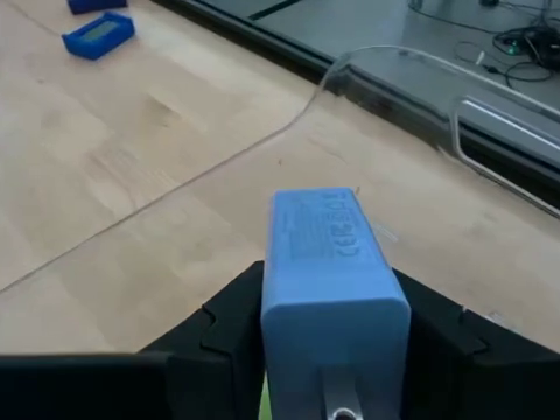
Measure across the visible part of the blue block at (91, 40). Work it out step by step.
Physical size ≈ 6.7 cm
Endpoints: (70, 52), (130, 20)
Size in the image = √((130 - 70)² + (52 - 20)²) = 68 px
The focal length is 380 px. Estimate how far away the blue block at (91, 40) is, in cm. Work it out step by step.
Distance from the camera = focal length · physical size / size in the image = 380 · 6.7 / 68 = 37.4 cm
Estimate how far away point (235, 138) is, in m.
0.29
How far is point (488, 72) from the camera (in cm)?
191.2
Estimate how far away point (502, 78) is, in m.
1.89
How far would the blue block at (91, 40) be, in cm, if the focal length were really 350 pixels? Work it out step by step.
Distance from the camera = focal length · physical size / size in the image = 350 · 6.7 / 68 = 34.5 cm
